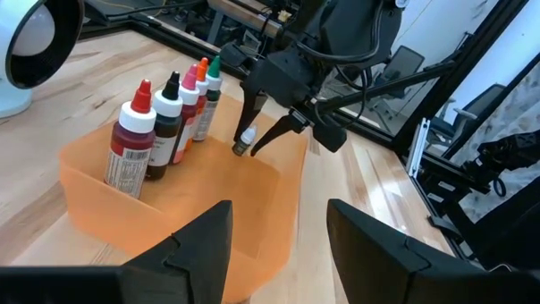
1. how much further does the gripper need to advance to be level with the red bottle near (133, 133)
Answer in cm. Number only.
13.2
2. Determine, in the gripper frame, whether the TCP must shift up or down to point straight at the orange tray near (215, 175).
down
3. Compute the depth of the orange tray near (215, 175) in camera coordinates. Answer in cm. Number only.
37.5
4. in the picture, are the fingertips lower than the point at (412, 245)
no
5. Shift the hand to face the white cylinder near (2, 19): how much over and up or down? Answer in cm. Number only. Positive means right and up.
-21.4, 8.6
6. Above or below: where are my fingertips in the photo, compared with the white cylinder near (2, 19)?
below
